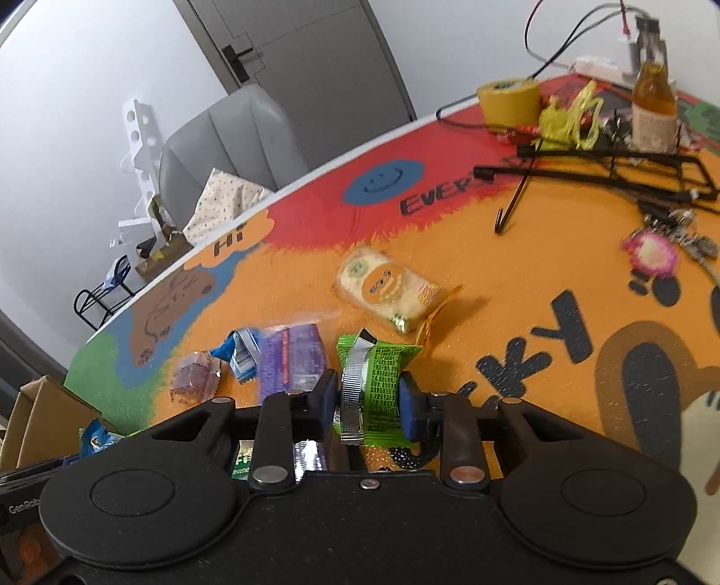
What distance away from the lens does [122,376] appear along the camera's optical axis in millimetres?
326

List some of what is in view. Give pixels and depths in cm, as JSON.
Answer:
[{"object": "green snack packet", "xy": [380, 383], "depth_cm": 13.0}]

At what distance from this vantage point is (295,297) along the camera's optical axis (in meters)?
0.284

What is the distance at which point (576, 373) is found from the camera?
0.496 feet

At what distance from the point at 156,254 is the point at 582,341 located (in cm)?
187.0

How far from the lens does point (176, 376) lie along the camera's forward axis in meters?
0.239

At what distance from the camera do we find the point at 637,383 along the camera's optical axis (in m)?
0.130

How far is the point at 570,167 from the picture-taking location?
25.6 centimetres

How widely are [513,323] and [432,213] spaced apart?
0.139 m

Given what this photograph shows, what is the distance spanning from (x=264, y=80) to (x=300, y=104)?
25.1 cm

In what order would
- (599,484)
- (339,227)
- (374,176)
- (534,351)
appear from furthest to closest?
(374,176) > (339,227) > (534,351) > (599,484)

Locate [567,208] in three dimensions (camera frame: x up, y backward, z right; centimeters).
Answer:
(7.1, -22.8, 15.7)

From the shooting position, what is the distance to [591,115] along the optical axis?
244 millimetres

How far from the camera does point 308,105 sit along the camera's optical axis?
1606 mm

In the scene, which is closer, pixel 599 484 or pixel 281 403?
pixel 599 484

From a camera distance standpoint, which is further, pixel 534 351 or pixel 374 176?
pixel 374 176

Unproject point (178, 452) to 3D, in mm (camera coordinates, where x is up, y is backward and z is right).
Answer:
(-33, -57, -40)

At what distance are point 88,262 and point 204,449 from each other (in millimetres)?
2443
